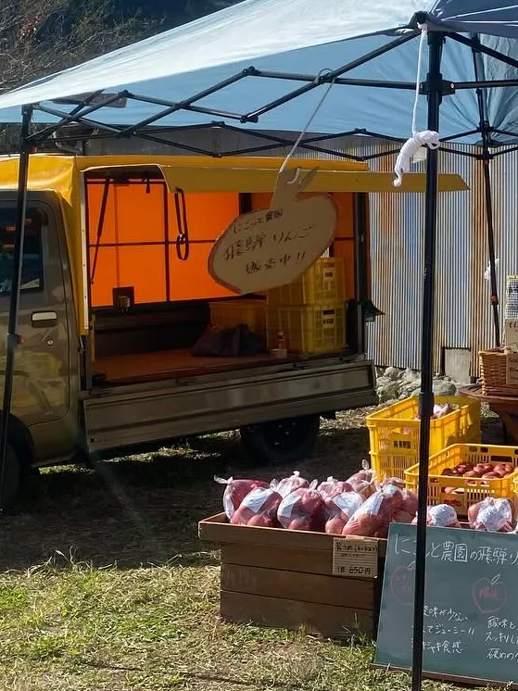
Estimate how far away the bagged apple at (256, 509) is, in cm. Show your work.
Edge pixels: (231, 519), (275, 519)
True span ≈ 20.0 cm
Span in pixels = 275 - 231 = 44 px
Focal length ≈ 1060 px
Depth = focal length * true span / span in pixels = 1060 * 20.0 / 44 = 481.8 cm
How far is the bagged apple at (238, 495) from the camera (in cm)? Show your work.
Edge pixels: (216, 483), (267, 483)
True span ≈ 23.9 cm
Span in pixels = 267 - 216 = 51 px
Depth = focal length * true span / span in pixels = 1060 * 23.9 / 51 = 496.7 cm
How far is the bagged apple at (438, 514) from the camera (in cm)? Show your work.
Edge pixels: (411, 520), (458, 520)
True span ≈ 20.0 cm
Span in pixels = 458 - 411 = 47 px
Depth = focal length * true span / span in pixels = 1060 * 20.0 / 47 = 451.1 cm
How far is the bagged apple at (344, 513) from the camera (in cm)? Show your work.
Edge pixels: (353, 491), (325, 532)
True span ≈ 22.2 cm
Span in pixels = sqrt((353 - 325)^2 + (532 - 491)^2) = 50 px
Depth = focal length * true span / span in pixels = 1060 * 22.2 / 50 = 470.6 cm
